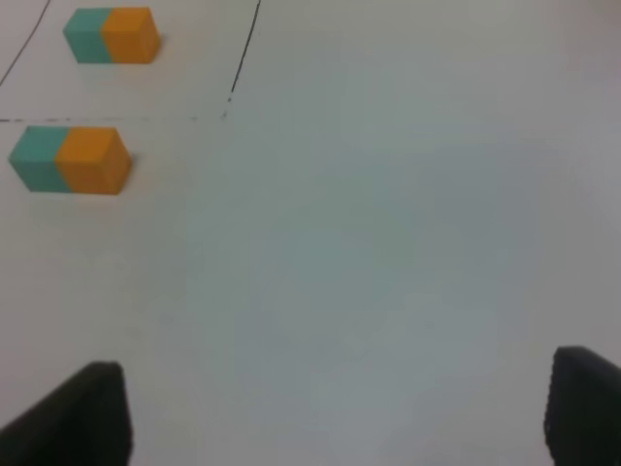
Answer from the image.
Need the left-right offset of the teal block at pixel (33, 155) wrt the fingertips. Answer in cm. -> 21.3 cm to the left, more or less.
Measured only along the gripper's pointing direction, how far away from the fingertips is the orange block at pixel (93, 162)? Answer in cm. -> 35.2 cm.
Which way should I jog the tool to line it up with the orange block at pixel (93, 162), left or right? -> Left, no doubt.
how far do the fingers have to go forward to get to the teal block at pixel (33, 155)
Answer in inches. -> 14.5 in or so.
